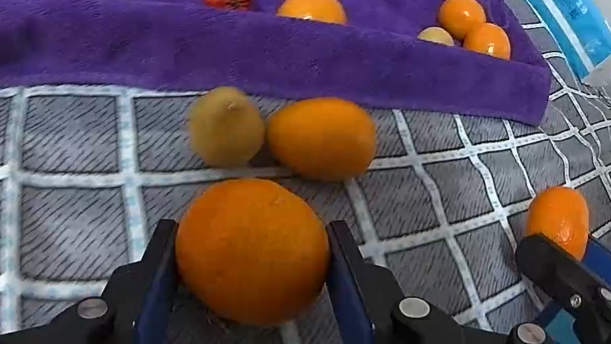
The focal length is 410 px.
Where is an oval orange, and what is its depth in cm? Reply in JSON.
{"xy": [320, 138], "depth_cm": 14.1}
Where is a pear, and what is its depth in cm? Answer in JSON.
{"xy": [226, 126], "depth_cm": 13.6}
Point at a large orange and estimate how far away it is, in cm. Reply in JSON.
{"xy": [252, 251], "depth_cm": 9.5}
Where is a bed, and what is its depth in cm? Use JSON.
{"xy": [8, 198], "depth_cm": 11.4}
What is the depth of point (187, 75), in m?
0.154
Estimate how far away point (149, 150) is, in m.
0.144
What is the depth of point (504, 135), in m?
0.208
